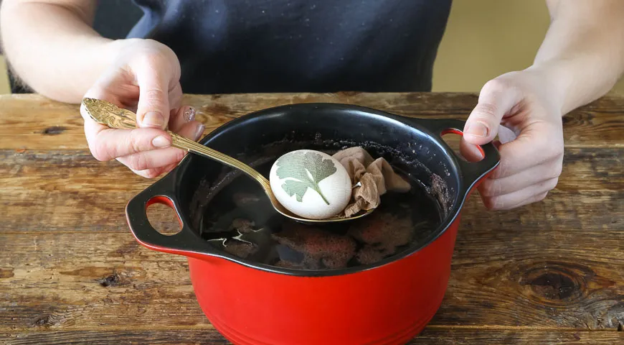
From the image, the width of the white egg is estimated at 4.9 cm.
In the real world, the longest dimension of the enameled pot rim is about 24.2 cm.
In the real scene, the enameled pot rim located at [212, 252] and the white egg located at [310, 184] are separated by 12.4 cm, point to point.
